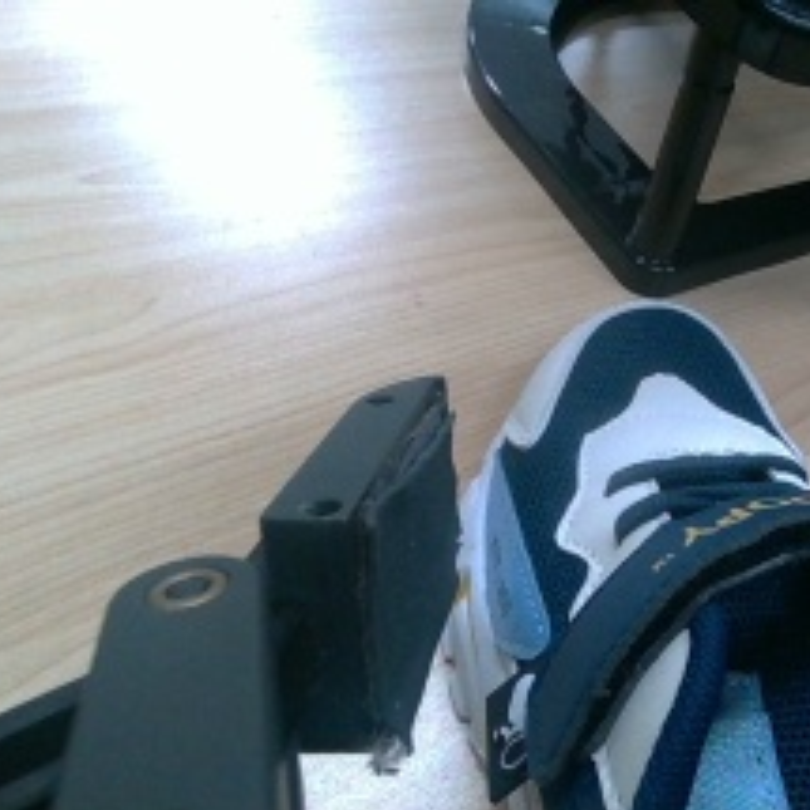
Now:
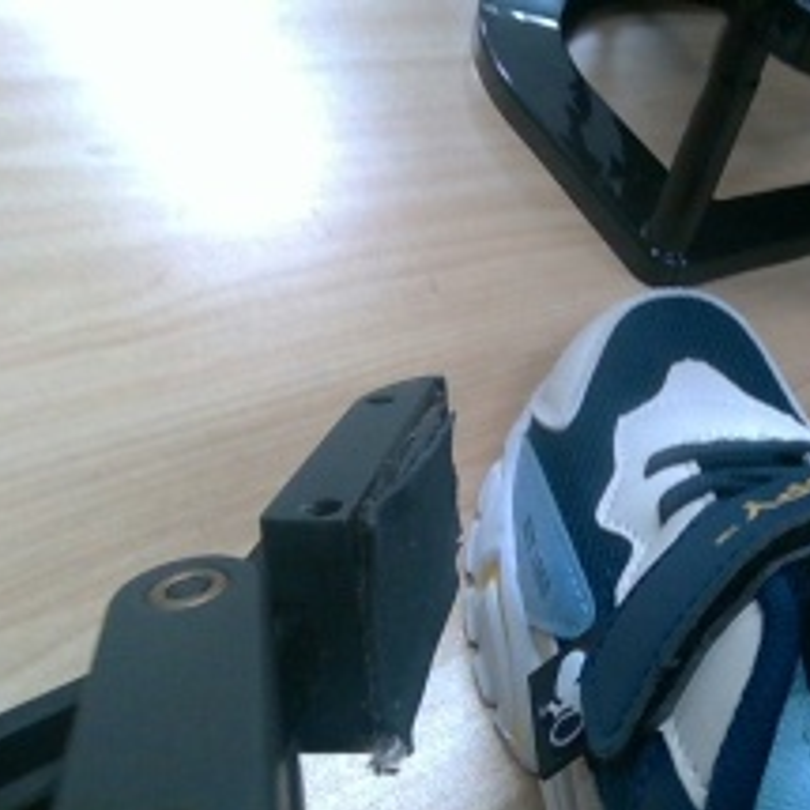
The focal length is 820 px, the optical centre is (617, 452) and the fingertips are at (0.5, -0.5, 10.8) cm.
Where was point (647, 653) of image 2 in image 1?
[582, 682]
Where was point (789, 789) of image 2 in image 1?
out of view
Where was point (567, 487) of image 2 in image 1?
[530, 507]
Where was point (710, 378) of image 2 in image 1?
[680, 392]
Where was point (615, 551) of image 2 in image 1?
[572, 573]
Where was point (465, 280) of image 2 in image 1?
[450, 294]
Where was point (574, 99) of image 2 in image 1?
[569, 106]
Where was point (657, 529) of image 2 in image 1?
[613, 549]
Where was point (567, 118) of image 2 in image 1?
[558, 126]
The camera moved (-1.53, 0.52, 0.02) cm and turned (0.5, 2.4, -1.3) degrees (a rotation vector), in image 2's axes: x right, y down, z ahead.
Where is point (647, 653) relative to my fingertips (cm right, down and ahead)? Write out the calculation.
Match in image 1: (582, 682)
Lens distortion: small
With the camera's turn undone = (582, 682) rotated by (-0.5, -2.4, 1.3) degrees = (542, 689)
Shift in x = 542 − 647 = -105 px
Pixels from centre = 542 − 617 = -75 px
Depth = (focal length × move right − pixels from centre × move ahead) / shift = (820 × (-1.53) − (-75) × 0.02) / (-105) = (-1254.6 − (-1.5)) / (-105) = -1253.1 / (-105) = 11.9 cm
Right of the camera = (x − centre x) × depth / focal length = (647 − 617) × 11.9 / 820 = 0.4 cm
Down from the camera = (y − centre y) × depth / focal length = (653 − 452) × 11.9 / 820 = 2.9 cm
Offset = (right, down, depth) − fingertips = (0.4, 2.9, 11.9) − (0.5, -0.5, 10.8) = (-0.1, 3.4, 1.1) cm
Would closing now pinch that exact spot? no
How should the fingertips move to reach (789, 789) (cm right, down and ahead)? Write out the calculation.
Match in image 1: out of view, so can't triangulate
Depth by eye ≈ 13.4 cm
Right of the camera = (x − centre x) × depth / focal length = (789 − 617) × 13.4 / 820 = 2.8 cm
Down from the camera = (y − centre y) × depth / focal length = (789 − 452) × 13.4 / 820 = 5.5 cm
Offset = (right, down, depth) − fingertips = (2.8, 5.5, 13.4) − (0.5, -0.5, 10.8) = (2.3, 6.0, 2.6) cm
Would closing now pinch that exact spot? no
